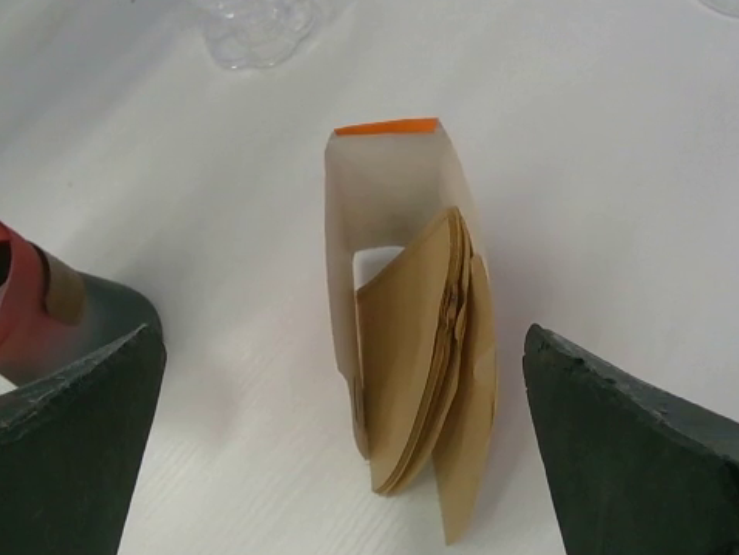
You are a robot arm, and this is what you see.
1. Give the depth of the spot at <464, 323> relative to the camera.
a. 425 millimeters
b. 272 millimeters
b
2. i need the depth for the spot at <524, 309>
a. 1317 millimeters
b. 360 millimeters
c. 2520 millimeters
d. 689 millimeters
b
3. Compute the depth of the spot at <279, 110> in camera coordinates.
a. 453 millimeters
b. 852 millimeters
a
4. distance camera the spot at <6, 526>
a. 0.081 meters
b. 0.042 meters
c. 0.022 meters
a
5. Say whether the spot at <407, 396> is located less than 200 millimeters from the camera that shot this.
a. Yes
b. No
b
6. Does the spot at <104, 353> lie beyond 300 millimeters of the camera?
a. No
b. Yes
a
